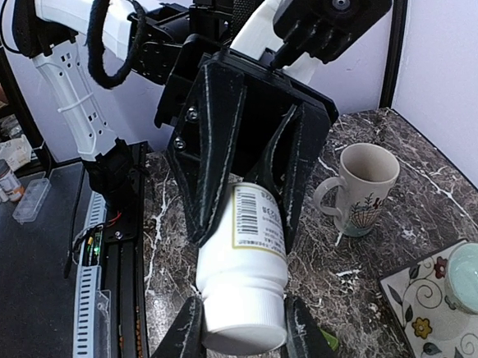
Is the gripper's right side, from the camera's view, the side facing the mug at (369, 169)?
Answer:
yes
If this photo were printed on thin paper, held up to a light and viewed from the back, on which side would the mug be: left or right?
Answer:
left
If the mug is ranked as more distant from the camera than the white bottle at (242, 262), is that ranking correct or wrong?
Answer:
correct
